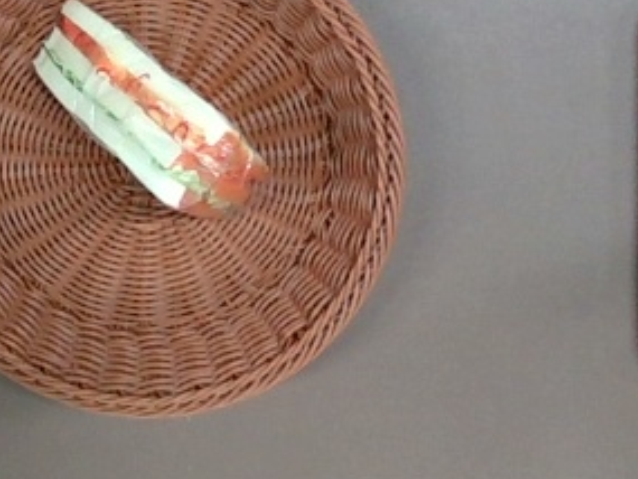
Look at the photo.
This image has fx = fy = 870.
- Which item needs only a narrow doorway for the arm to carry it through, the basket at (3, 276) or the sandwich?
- The sandwich
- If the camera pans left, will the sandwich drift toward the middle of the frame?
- Yes
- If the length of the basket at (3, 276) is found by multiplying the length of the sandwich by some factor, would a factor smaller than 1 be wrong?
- Yes
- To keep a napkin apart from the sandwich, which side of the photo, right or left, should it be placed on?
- Right
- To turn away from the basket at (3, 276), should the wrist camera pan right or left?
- Right
